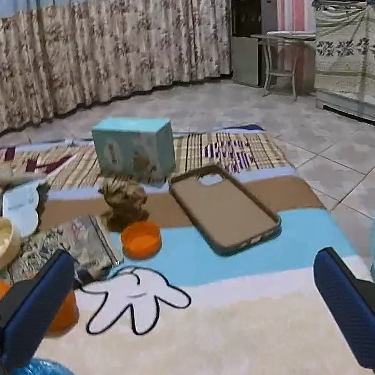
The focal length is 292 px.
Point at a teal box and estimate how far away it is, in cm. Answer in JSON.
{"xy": [135, 147], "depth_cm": 38.3}
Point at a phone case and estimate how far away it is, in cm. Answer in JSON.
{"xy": [222, 208], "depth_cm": 31.8}
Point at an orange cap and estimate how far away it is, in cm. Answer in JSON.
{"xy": [142, 239], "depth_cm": 28.3}
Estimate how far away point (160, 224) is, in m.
0.307
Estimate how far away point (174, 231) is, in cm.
29.8
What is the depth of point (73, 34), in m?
2.110
